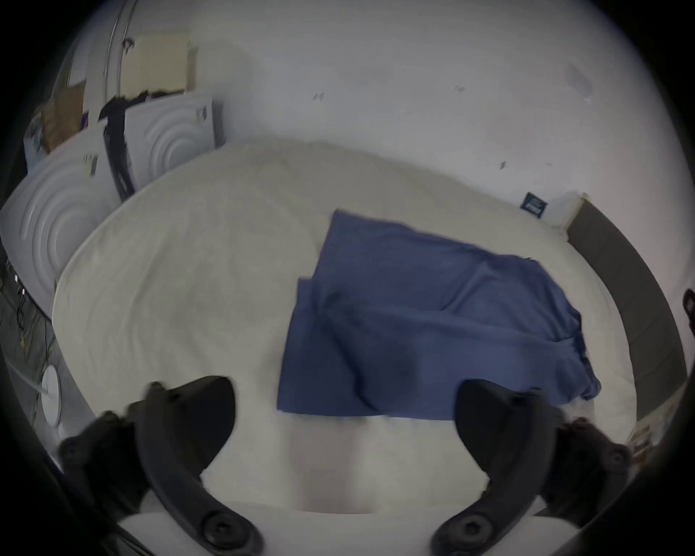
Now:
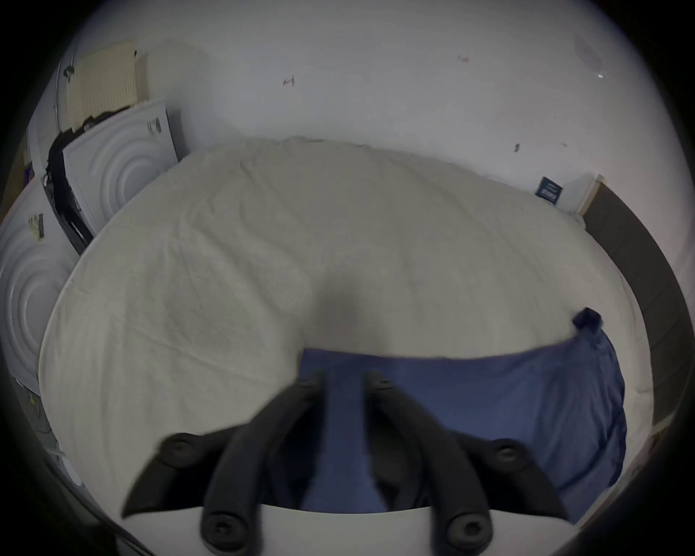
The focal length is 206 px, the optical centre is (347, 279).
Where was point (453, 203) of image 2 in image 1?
[431, 195]
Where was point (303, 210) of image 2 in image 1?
[324, 184]
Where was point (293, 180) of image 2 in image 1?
[318, 168]
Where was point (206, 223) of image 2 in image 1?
[256, 182]
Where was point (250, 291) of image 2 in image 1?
[289, 213]
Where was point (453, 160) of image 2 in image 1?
[445, 172]
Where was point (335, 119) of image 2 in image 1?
[352, 131]
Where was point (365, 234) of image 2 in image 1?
[363, 200]
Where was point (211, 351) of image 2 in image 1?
[260, 235]
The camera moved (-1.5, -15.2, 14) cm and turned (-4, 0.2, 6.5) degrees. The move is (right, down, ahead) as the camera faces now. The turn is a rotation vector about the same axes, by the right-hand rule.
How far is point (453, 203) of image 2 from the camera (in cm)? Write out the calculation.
Match in image 1: (431, 195)
Lens distortion: too large to triangulate
Estimated depth ≈ 40.8 cm
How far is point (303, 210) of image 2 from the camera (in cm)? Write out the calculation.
Match in image 1: (324, 184)
Lens distortion: too large to triangulate
Estimated depth ≈ 33.1 cm
